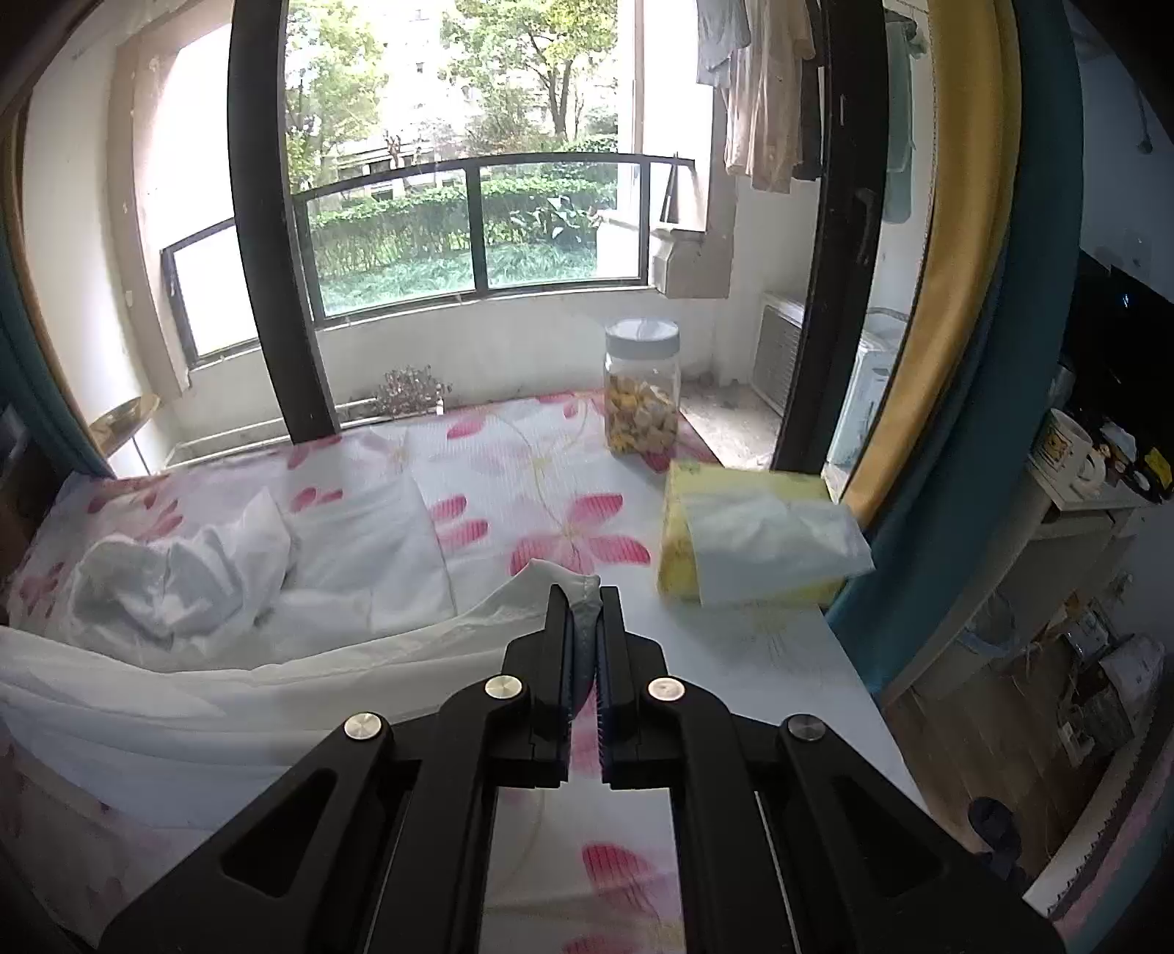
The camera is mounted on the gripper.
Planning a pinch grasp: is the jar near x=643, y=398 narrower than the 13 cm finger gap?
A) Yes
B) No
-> A) Yes
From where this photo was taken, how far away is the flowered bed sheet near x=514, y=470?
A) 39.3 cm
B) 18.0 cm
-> A) 39.3 cm
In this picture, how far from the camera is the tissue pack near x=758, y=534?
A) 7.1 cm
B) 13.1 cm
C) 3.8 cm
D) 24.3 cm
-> D) 24.3 cm
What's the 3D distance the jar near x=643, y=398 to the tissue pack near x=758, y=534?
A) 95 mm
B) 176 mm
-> B) 176 mm
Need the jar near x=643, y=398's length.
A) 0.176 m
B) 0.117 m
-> B) 0.117 m
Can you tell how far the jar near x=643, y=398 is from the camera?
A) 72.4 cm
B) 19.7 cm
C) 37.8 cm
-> C) 37.8 cm
